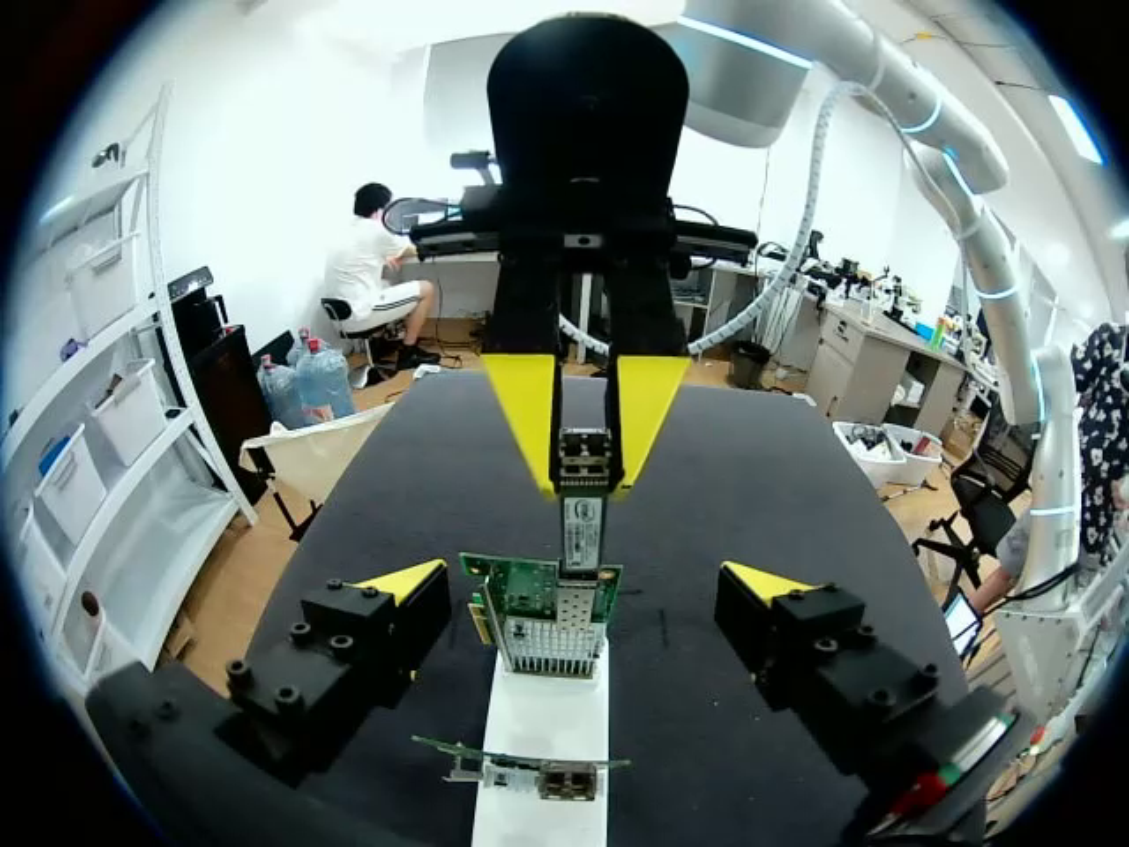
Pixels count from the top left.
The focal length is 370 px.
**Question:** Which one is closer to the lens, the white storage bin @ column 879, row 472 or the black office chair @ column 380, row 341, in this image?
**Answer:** white storage bin

